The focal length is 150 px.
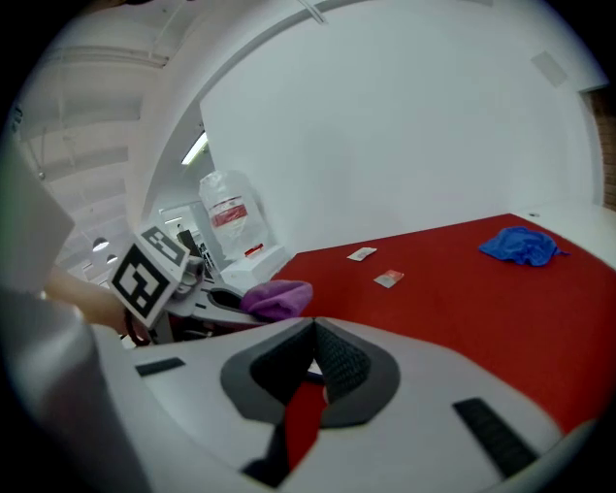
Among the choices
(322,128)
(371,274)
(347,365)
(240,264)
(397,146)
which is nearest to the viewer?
(347,365)

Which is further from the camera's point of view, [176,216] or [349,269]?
[176,216]

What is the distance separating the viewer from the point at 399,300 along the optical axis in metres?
0.30

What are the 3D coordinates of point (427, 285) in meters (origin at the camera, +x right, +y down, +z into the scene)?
(0.293, 0.097, 0.293)

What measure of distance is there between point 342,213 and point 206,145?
3.23 m

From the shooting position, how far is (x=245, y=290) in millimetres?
697

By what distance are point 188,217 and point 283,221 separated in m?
4.18

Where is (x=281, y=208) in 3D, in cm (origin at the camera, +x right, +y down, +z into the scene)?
(-14.7, -21.5, 80.0)

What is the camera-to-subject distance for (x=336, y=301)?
0.38 metres

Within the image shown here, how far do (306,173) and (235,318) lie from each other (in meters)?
0.69

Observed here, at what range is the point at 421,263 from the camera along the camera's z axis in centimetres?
37.8

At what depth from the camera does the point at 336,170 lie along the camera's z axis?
0.62 meters

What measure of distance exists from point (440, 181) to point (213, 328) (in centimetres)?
83.3

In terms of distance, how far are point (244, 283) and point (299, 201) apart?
0.50 meters

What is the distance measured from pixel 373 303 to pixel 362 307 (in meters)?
0.03

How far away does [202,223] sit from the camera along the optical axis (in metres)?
3.58

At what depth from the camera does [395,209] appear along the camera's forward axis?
58.6cm

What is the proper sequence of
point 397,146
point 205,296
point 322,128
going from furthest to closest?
point 322,128
point 397,146
point 205,296

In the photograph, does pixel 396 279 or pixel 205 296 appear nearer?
pixel 205 296

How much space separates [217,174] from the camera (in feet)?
1.95

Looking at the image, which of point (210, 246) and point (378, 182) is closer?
point (378, 182)

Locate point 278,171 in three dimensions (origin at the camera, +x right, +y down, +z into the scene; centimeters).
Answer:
(-15.6, -40.1, 72.4)

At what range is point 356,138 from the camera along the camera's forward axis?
534 mm
